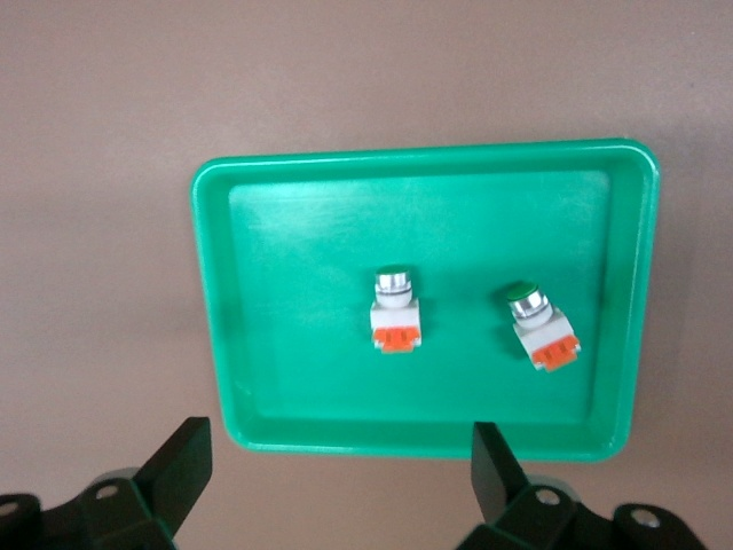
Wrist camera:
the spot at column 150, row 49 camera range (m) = 0.332
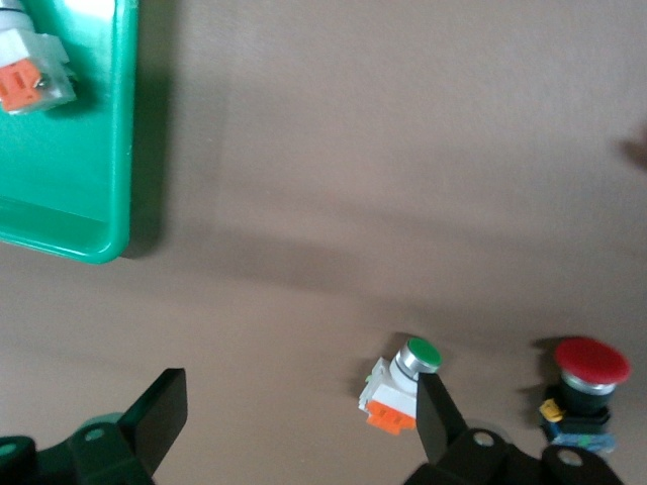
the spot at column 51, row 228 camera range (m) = 0.252
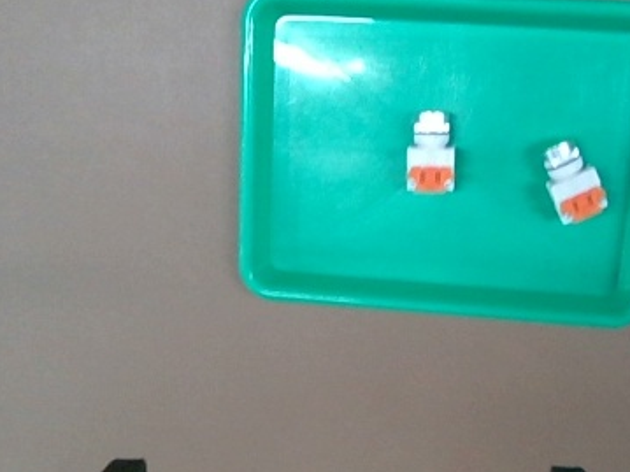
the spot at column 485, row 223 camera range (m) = 0.556
